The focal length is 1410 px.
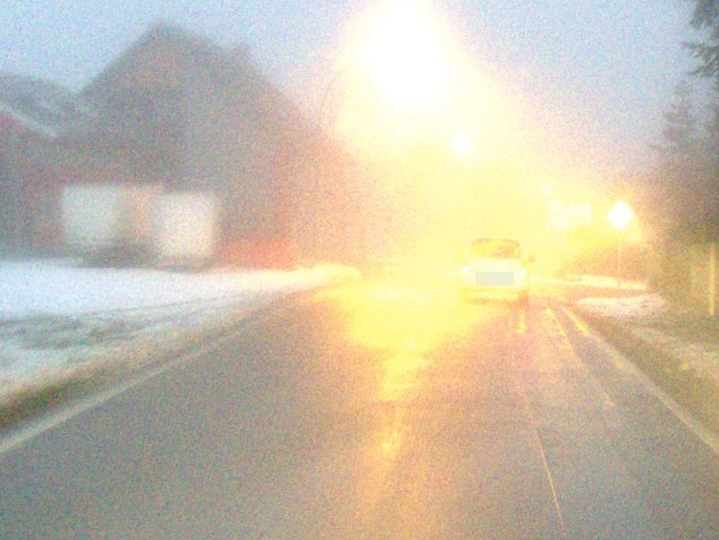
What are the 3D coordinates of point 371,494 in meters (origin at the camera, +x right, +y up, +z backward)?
(0.07, -1.17, -7.86)

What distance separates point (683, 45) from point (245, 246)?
29.6 meters

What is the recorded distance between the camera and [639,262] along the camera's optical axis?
31.4m

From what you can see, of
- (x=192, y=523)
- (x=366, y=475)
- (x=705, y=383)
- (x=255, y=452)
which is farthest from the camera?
(x=705, y=383)

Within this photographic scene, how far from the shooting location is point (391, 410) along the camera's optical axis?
1129cm

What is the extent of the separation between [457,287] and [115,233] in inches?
774

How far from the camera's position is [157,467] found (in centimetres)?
872

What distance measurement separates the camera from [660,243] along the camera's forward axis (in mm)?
31346

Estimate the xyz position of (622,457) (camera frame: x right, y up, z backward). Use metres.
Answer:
(5.91, -4.03, -31.46)

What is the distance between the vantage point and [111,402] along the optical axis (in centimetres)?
1145

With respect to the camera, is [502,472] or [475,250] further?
[475,250]

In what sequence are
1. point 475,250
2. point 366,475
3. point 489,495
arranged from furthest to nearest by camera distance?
point 475,250, point 366,475, point 489,495

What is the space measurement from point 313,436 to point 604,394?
22.5m

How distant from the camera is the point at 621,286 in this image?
31.5m

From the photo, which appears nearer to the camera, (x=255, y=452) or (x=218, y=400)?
(x=255, y=452)

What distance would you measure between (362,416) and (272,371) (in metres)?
3.03

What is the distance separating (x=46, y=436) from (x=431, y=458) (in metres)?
2.85

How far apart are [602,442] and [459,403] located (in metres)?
20.6

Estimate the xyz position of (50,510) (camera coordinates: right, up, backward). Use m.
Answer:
(-1.55, -1.16, -7.48)

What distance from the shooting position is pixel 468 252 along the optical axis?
30.4 meters

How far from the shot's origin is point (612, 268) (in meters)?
31.5

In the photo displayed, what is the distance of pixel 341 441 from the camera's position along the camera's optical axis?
31.8ft

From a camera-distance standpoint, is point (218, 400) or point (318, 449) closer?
point (318, 449)
